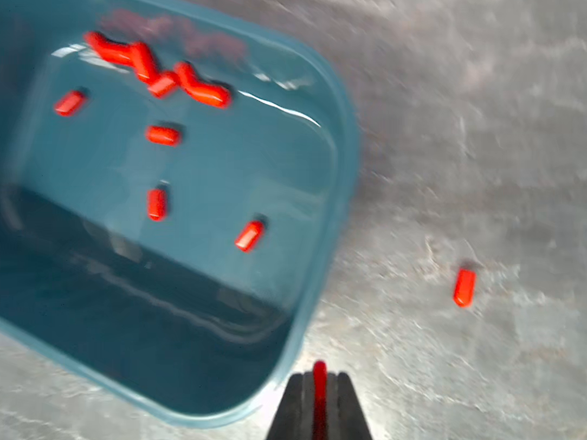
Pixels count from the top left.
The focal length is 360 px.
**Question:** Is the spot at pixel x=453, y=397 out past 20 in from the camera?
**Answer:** no

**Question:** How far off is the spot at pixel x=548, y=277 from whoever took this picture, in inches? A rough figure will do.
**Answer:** 7

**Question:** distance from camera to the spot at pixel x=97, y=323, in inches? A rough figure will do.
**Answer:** 8

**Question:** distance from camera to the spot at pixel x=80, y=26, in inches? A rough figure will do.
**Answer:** 9

